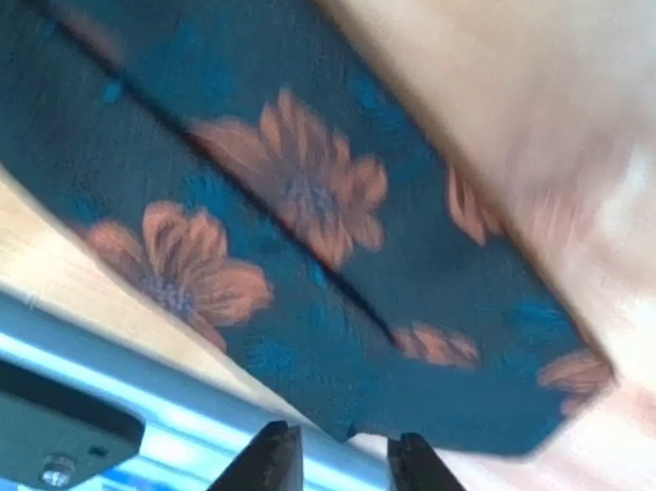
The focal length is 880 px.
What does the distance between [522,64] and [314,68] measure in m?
0.032

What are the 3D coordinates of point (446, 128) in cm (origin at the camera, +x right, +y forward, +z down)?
(2.0, 14.7, -1.9)

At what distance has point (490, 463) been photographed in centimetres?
26.1

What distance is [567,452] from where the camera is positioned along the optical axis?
0.814 ft

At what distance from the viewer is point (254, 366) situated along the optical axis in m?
0.229

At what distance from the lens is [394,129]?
149 millimetres

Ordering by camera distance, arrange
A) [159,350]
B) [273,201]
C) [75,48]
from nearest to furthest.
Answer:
[75,48]
[273,201]
[159,350]

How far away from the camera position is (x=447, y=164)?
15.4 centimetres

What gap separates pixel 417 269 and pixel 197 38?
6.8cm

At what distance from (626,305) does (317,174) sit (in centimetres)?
7.3

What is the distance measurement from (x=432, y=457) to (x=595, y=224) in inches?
2.64

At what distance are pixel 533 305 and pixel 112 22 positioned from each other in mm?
102

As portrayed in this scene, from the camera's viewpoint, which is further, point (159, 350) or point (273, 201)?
point (159, 350)

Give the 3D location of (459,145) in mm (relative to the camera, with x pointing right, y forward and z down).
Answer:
(22, 150, -17)

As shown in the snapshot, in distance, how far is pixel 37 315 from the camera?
22.6cm

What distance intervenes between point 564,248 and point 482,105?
0.138ft

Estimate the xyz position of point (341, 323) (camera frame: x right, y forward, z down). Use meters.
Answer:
(0.003, 0.204, 0.018)

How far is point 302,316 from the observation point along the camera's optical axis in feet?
0.669

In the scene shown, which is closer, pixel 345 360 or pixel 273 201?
pixel 273 201

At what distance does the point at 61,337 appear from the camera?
23.1cm

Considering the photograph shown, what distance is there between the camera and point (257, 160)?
161 mm

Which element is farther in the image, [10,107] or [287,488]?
[10,107]

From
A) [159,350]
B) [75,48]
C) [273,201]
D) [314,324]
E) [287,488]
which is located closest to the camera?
[287,488]
